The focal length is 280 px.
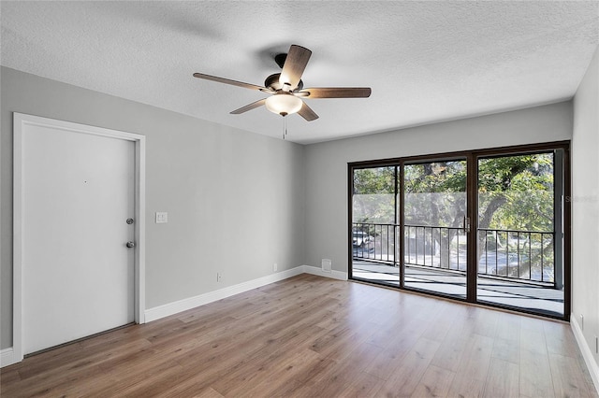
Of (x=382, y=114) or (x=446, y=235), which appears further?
(x=446, y=235)

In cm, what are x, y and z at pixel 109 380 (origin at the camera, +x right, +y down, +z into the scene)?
(-148, 142, 218)

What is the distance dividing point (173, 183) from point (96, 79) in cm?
132

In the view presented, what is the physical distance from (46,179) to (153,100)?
129cm

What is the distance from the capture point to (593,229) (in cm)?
218

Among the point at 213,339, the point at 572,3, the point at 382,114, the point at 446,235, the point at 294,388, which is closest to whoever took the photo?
the point at 572,3

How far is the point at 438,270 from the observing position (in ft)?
15.5

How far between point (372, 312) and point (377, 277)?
1548 mm

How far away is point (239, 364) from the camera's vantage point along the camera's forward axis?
2391 millimetres

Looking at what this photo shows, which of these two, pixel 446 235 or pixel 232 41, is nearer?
pixel 232 41

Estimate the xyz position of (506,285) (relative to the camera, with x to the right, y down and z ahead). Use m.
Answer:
(2.99, 1.25, 4.04)

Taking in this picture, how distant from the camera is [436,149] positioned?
405cm

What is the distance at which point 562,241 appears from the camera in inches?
128

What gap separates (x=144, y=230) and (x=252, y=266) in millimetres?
1805

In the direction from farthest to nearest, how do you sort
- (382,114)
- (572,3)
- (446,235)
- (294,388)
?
(446,235) > (382,114) > (294,388) > (572,3)

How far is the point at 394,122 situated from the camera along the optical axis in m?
4.00

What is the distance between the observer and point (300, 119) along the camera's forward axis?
380 centimetres

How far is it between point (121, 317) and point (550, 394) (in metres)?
3.94

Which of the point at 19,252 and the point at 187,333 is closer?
the point at 19,252

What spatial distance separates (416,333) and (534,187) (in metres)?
2.40

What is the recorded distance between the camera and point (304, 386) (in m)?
2.11

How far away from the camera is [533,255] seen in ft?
12.4

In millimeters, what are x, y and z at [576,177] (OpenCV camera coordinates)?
(2858, -218, 2889)
